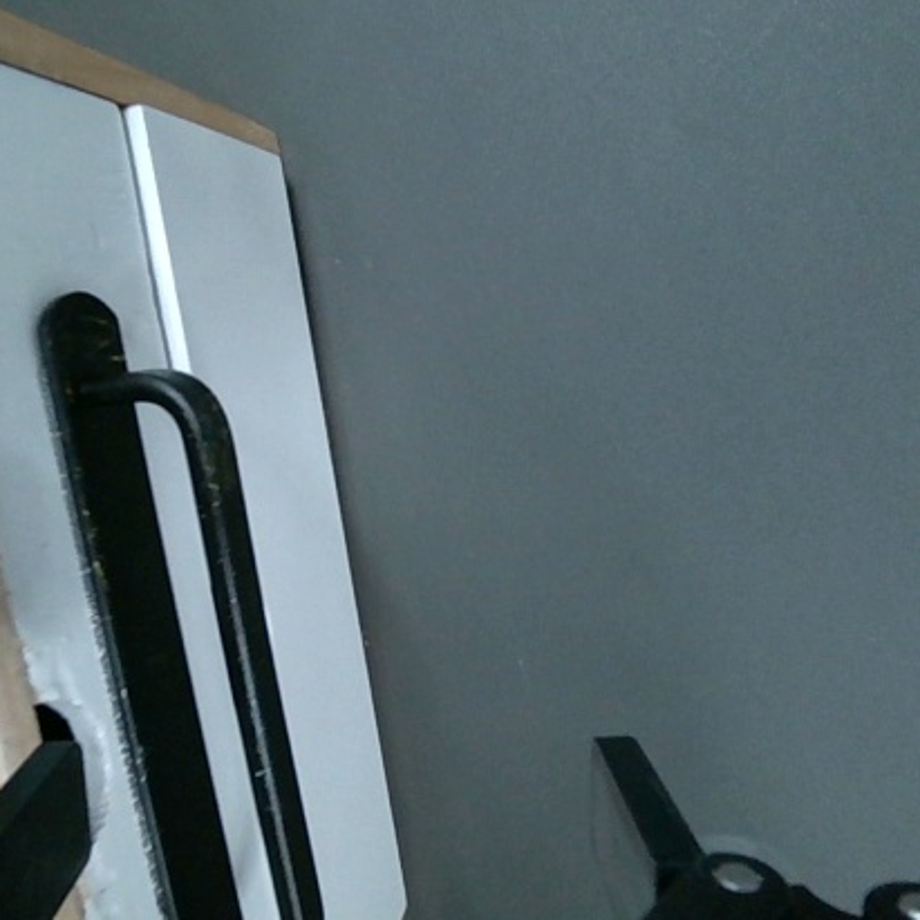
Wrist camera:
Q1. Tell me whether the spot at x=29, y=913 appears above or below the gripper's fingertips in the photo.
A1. The spot at x=29, y=913 appears below the gripper's fingertips in the photo.

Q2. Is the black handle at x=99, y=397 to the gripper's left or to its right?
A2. Horizontally, the black handle at x=99, y=397 is offset from the gripper to the left.

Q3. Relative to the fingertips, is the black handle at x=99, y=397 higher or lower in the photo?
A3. The black handle at x=99, y=397 is higher in the photo.

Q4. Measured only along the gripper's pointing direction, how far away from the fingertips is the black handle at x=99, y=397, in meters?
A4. The approach-axis offset between the TCP and the black handle at x=99, y=397 is 0.047 m.

